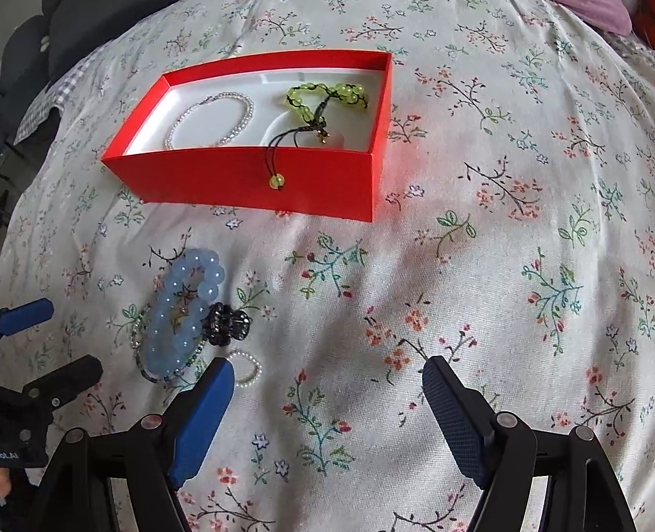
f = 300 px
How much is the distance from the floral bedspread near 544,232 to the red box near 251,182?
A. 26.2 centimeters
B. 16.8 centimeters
B. 16.8 centimeters
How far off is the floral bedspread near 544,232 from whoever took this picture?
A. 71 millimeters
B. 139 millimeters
B. 139 millimeters
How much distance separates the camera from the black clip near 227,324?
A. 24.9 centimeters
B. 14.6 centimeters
B. 14.6 centimeters
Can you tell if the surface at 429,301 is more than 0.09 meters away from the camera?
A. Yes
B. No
A. Yes
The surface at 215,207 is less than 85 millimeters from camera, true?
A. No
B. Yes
A. No
